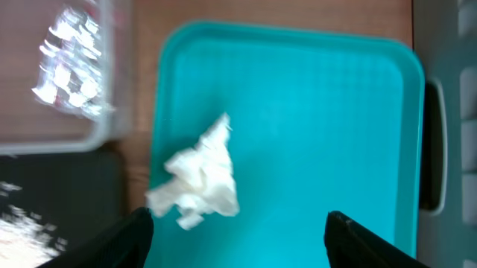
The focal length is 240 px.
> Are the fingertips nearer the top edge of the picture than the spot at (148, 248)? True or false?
True
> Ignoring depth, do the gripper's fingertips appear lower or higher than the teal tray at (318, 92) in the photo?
Lower
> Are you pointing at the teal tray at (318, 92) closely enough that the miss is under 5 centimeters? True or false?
False
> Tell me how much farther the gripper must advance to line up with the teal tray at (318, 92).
Approximately 20.7 centimeters
